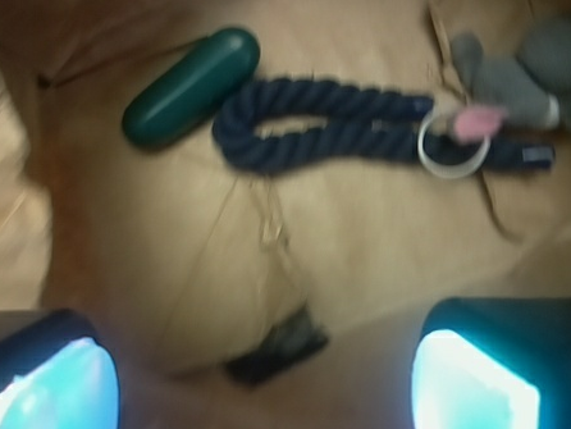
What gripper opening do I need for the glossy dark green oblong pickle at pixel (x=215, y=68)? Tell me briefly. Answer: I'd say 0.028 metres.
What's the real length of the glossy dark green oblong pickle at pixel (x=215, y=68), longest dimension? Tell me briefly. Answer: close to 0.073 metres
